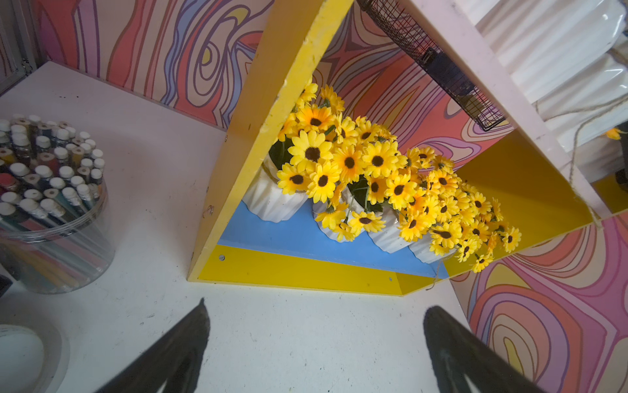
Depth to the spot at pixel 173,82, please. about 19.1 inches
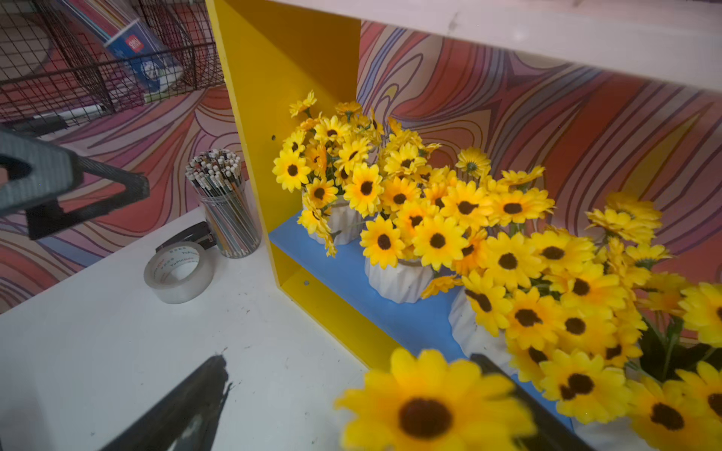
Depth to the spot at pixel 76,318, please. about 16.5 inches
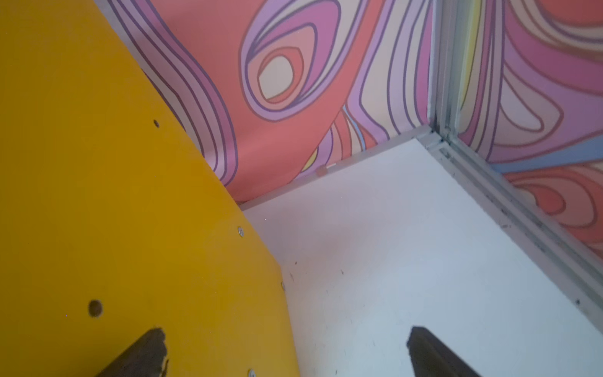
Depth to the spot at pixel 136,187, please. about 5.0 inches
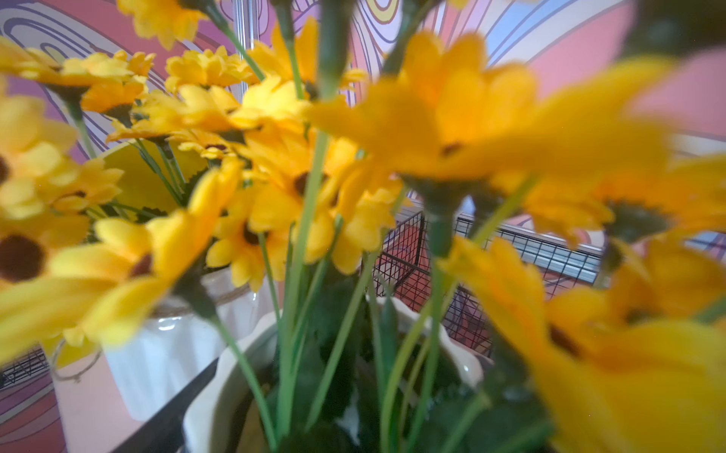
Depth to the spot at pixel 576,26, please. about 10.7 inches
